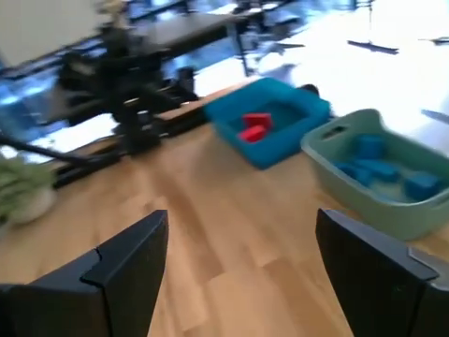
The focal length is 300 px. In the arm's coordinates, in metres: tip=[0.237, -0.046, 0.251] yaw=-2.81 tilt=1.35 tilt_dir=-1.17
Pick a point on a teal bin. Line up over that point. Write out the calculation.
Teal bin: pixel (405, 218)
Where the gripper would land: below the image
Offset right in the image ≈ 0.148 m
Offset up in the image ≈ 0.169 m
Image right, in the arm's axes = (cos(yaw), sin(yaw)) = (cos(-2.81), sin(-2.81)) = (-0.946, -0.326)
Image up, in the arm's axes = (-sin(yaw), cos(yaw)) = (0.326, -0.946)
Move = offset right × image right + offset up × image up = 0.148 × (-0.946, -0.326) + 0.169 × (0.326, -0.946) = (-0.085, -0.208) m
Goal = tip + move = (0.237, -0.046) + (-0.085, -0.208) = (0.152, -0.254) m
Distance to move = √((-0.085)² + (-0.208)²) = 0.225 m
Lined up to begin with (within 0.02 m)? 0.225 ≥ 0.02, so no
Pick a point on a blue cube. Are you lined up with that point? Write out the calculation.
Blue cube: pixel (422, 183)
Where the gripper would land: below the image
Offset right in the image ≈ 0.204 m
Offset up in the image ≈ 0.240 m
Image right, in the arm's axes = (cos(yaw), sin(yaw)) = (cos(-2.81), sin(-2.81)) = (-0.946, -0.326)
Image up, in the arm's axes = (-sin(yaw), cos(yaw)) = (0.326, -0.946)
Move = offset right × image right + offset up × image up = 0.204 × (-0.946, -0.326) + 0.240 × (0.326, -0.946) = (-0.115, -0.294) m
Goal = tip + move = (0.237, -0.046) + (-0.115, -0.294) = (0.122, -0.340) m
Distance to move = √((-0.115)² + (-0.294)²) = 0.316 m
Lined up (within 0.02 m)? 0.316 ≥ 0.02, so no
